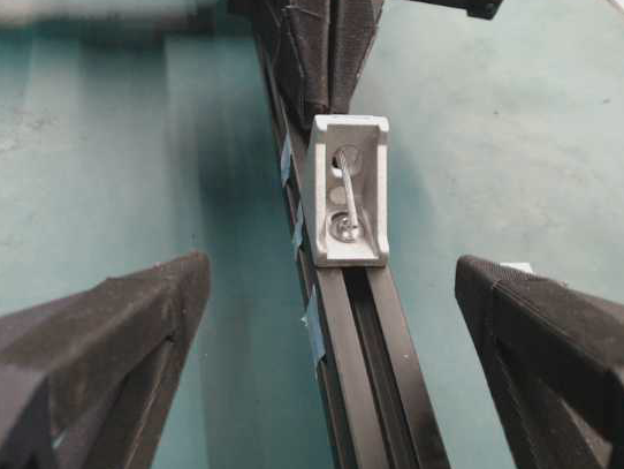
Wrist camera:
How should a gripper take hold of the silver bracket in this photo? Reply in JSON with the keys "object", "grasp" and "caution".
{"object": "silver bracket", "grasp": "close the fingers on its two opposite side walls", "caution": "check whether it is fastened down before pulling, and avoid knocking the thin metal piece inside it"}

camera to the rail at 379,348 distance pls
17.8 centimeters

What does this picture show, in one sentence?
It shows a close view of a silver bracket on a black grooved bar, with dark gripper fingers on either side and a greenish surface behind.

What's the depth to point 260,322?
21.8 centimeters

Let me know the depth of point 314,286.
19.0 centimeters

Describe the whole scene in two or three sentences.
A silver metal bracket sits on a long black grooved bar, with a thin metal piece and a round fastener head inside it. Two dark, textured gripper fingers reach in from the left and right edges, and bits of light blue tape cling to the side of the bar. The background is a worn, pale green surface.

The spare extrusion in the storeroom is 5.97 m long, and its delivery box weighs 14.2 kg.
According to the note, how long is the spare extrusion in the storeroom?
5.97 m long

